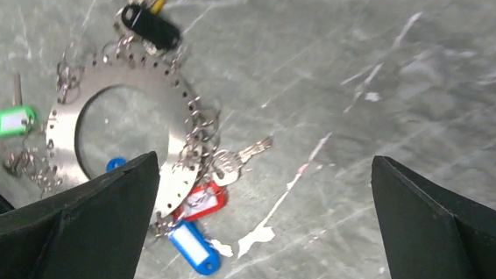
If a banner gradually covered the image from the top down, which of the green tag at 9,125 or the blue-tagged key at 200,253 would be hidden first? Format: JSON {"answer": "the green tag"}
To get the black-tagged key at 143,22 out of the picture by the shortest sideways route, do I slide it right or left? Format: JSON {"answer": "left"}
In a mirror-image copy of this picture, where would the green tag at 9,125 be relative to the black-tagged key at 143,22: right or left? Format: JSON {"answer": "right"}
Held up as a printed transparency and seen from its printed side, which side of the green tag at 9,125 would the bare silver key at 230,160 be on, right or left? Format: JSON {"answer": "right"}
